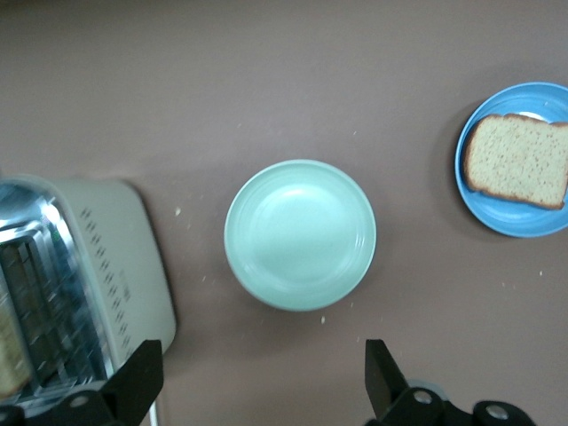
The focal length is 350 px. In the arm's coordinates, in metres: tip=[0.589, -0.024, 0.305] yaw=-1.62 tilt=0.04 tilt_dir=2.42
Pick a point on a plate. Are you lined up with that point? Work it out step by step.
Plate: at (300, 226)
Where the gripper would land: (284, 236)
Gap right in the picture: about 0.021 m
Gap up in the picture: about 0.013 m
Picture right, in the arm's axes = (cos(yaw), sin(yaw)) = (cos(-1.62), sin(-1.62)) = (-0.049, -0.999)
Picture up, in the arm's axes = (-sin(yaw), cos(yaw)) = (0.999, -0.049)
Move = gap right * picture right + gap up * picture up = 0.021 * (-0.049, -0.999) + 0.013 * (0.999, -0.049) = (0.012, -0.022) m
Goal = tip + move = (0.589, -0.024) + (0.012, -0.022) = (0.601, -0.046) m
Length of the move = sqrt(0.012^2 + (-0.022)^2) = 0.025 m
Lined up (within 0.02 m)? 0.025 >= 0.02, so no
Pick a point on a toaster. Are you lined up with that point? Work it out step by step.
Toaster: at (85, 295)
Where the gripper would land: (284, 236)
Gap right in the picture: about -0.171 m
Gap up in the picture: about -0.019 m
Picture right, in the arm's axes = (cos(yaw), sin(yaw)) = (cos(-1.62), sin(-1.62)) = (-0.049, -0.999)
Picture up, in the arm's axes = (-sin(yaw), cos(yaw)) = (0.999, -0.049)
Move = gap right * picture right + gap up * picture up = -0.171 * (-0.049, -0.999) + (-0.019) * (0.999, -0.049) = (-0.011, 0.172) m
Goal = tip + move = (0.589, -0.024) + (-0.011, 0.172) = (0.578, 0.148) m
Length of the move = sqrt((-0.011)^2 + 0.172^2) = 0.172 m
Lined up (within 0.02 m)? 0.172 >= 0.02, so no
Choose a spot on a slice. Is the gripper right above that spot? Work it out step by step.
Slice: at (516, 159)
Where the gripper would land: (284, 236)
Gap right in the picture: about 0.300 m
Gap up in the picture: about 0.099 m
Picture right, in the arm's axes = (cos(yaw), sin(yaw)) = (cos(-1.62), sin(-1.62)) = (-0.049, -0.999)
Picture up, in the arm's axes = (-sin(yaw), cos(yaw)) = (0.999, -0.049)
Move = gap right * picture right + gap up * picture up = 0.300 * (-0.049, -0.999) + 0.099 * (0.999, -0.049) = (0.084, -0.305) m
Goal = tip + move = (0.589, -0.024) + (0.084, -0.305) = (0.673, -0.329) m
Length of the move = sqrt(0.084^2 + (-0.305)^2) = 0.316 m
Lined up (within 0.02 m)? 0.316 >= 0.02, so no
